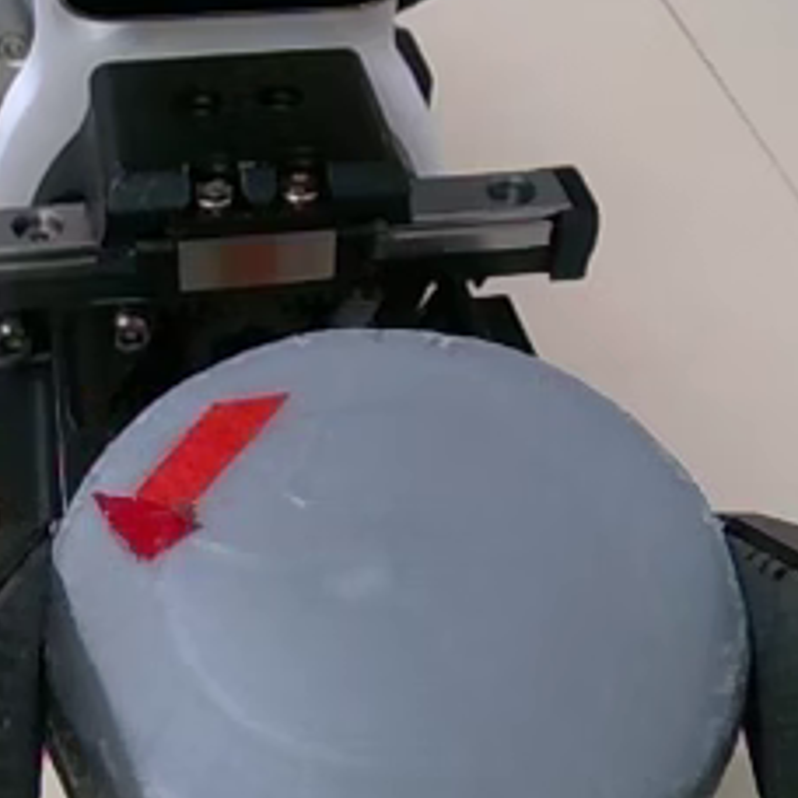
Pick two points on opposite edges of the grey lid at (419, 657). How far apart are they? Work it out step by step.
Real span ~ 4.6 cm
Edge pixels: (53, 643), (742, 671)
Span in the image = sqrt((742 - 53)**2 + (671 - 643)**2) = 690 px
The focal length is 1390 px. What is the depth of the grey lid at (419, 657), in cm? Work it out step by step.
Depth = focal length * real span / span in the image = 1390 * 4.6 / 690 = 9.3 cm
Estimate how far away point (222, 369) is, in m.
0.109
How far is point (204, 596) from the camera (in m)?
0.092
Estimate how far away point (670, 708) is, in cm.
8.8
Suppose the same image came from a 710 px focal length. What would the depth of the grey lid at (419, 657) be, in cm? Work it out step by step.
Depth = focal length * real span / span in the image = 710 * 4.6 / 690 = 4.7 cm
